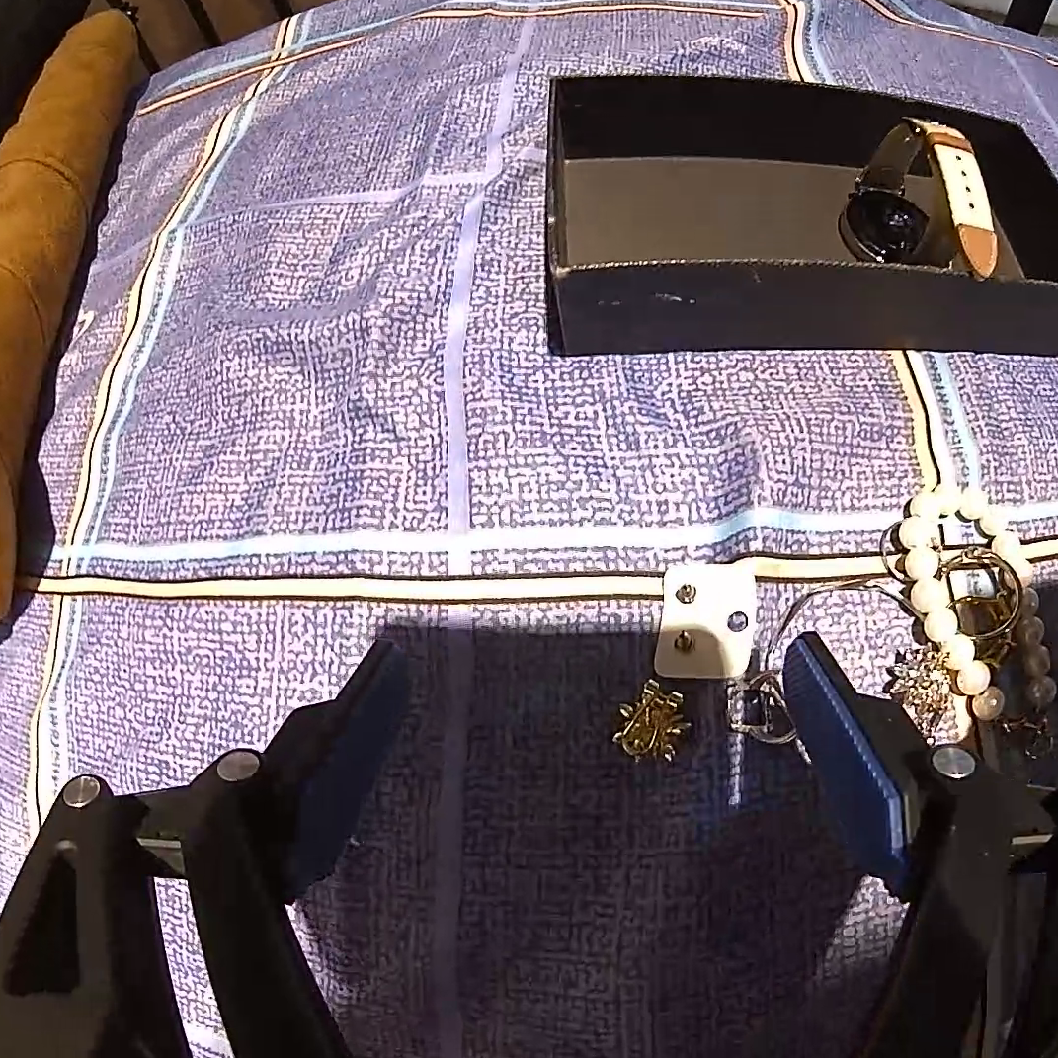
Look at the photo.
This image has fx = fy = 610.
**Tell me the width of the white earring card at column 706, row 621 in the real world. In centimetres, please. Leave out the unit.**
2.5

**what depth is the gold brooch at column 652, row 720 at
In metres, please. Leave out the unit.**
0.139

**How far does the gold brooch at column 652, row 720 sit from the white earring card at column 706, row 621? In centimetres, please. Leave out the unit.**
2.9

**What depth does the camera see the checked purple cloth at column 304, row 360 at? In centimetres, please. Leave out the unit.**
18.4

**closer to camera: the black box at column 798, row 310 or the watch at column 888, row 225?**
black box

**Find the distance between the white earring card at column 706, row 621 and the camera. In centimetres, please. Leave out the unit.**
15.0

